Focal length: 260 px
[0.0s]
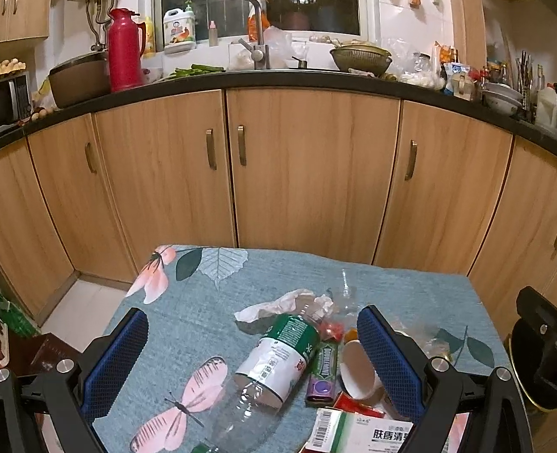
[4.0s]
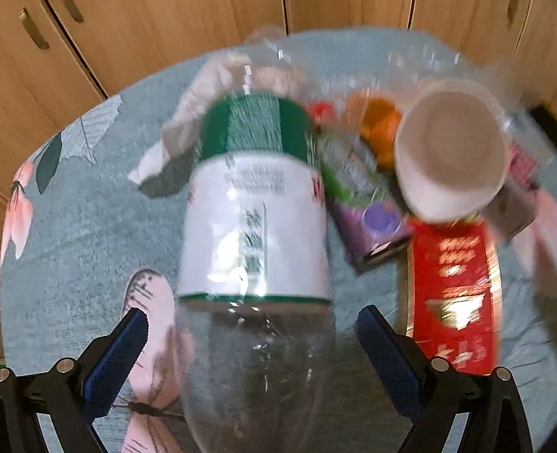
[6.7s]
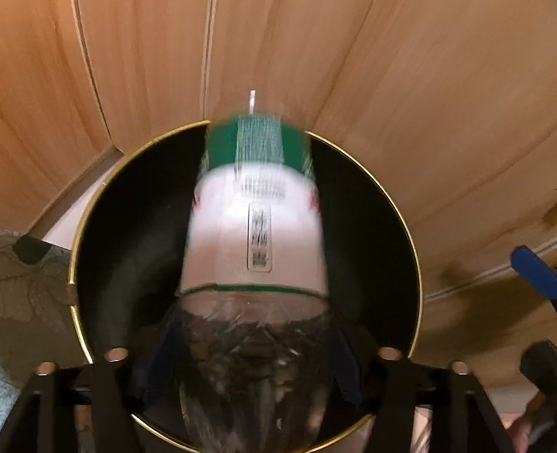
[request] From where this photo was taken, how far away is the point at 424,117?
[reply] 17.1 centimeters
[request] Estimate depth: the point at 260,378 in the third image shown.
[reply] 8.6 centimeters
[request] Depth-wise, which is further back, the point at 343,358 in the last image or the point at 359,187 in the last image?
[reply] The point at 359,187 in the last image
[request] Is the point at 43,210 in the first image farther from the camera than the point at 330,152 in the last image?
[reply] Yes
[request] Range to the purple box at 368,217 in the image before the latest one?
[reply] 13.7 centimeters
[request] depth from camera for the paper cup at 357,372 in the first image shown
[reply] 25.1 centimeters
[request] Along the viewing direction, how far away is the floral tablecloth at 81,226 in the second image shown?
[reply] 17.2 centimeters
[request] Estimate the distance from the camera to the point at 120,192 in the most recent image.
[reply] 15.0 centimeters
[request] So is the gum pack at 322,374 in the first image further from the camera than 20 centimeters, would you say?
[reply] Yes
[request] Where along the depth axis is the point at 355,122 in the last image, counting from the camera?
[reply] 21.4 centimeters
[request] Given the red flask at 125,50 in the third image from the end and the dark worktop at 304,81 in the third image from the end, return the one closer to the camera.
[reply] The dark worktop
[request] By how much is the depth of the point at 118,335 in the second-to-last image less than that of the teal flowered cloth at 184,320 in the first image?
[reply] 26.7 centimeters
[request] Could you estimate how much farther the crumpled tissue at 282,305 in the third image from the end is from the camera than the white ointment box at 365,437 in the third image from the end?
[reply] 12.1 centimeters
